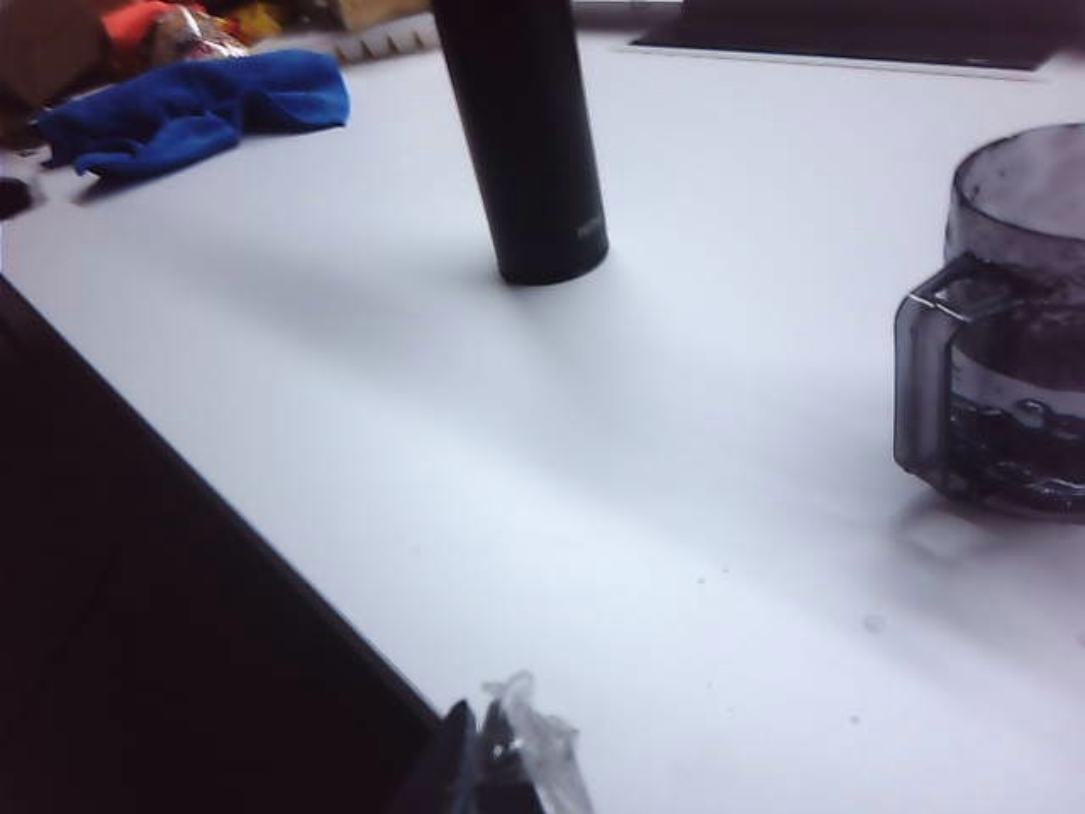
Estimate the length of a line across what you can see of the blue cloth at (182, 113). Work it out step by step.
Real size ≈ 29.6 cm
Edge pixels: (51, 149), (338, 72)
Size in the image = sqrt((338 - 51)^2 + (149 - 72)^2) = 297 px
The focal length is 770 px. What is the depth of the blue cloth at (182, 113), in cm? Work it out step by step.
Distance = focal length * real size / size in the image = 770 * 29.6 / 297 = 76.7 cm
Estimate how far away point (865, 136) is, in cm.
48.5
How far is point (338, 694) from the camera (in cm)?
25.2
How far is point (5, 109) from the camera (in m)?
0.872
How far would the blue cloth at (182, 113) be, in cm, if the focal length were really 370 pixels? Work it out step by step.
Distance = focal length * real size / size in the image = 370 * 29.6 / 297 = 36.9 cm
